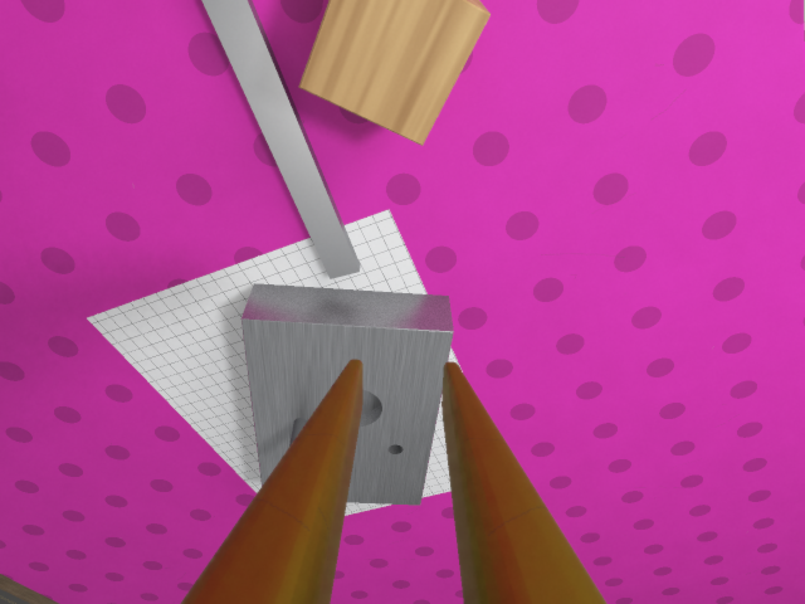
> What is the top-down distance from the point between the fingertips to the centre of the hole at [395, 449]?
0.200 m
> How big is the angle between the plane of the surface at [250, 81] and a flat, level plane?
0 degrees
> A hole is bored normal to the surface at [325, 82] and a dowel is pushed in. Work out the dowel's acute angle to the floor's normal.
0 degrees
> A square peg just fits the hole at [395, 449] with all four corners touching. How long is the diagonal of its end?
0.010 m
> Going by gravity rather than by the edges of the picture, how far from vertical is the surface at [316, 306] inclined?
0 degrees
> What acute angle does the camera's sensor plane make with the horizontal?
37 degrees
